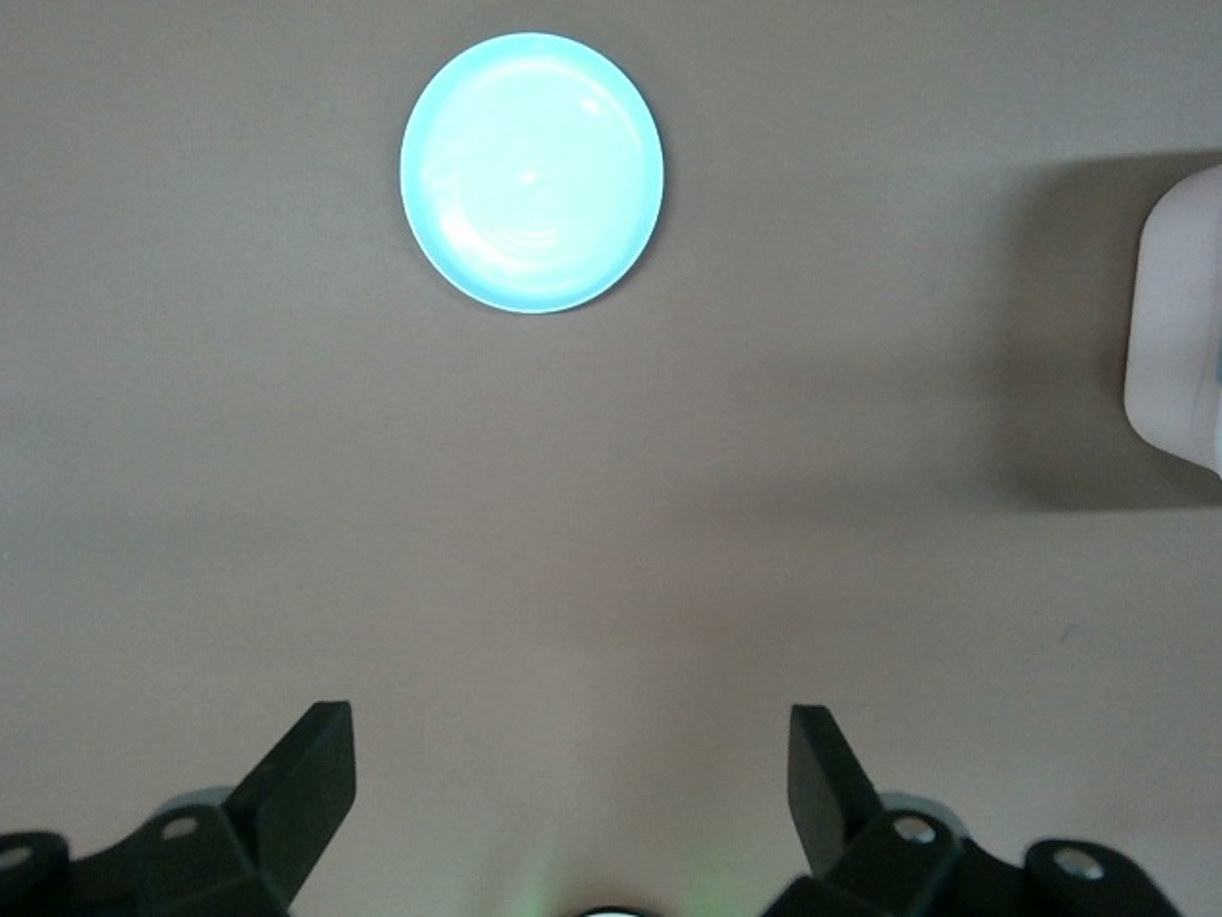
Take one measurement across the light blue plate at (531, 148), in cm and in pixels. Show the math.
Real size: about 18.5 cm
Opposite edges: (401, 172), (663, 172)
Size in pixels = 663 - 401 = 262 px
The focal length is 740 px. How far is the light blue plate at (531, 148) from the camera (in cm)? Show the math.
Depth = focal length * real size / size in pixels = 740 * 18.5 / 262 = 52.3 cm
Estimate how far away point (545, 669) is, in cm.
61.8
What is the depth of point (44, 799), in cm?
66.6
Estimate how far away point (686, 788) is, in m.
0.639
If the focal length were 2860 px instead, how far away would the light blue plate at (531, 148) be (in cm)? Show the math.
Depth = focal length * real size / size in pixels = 2860 * 18.5 / 262 = 201.9 cm
